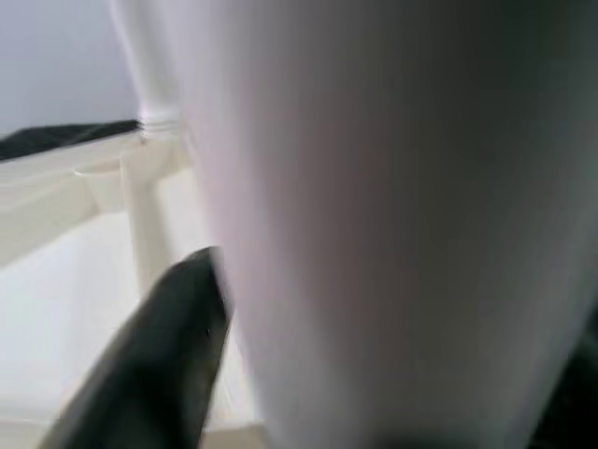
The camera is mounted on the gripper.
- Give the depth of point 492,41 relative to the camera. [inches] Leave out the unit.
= 2.5
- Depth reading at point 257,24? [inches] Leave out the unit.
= 3.0
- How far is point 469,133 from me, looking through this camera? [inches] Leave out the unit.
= 3.1
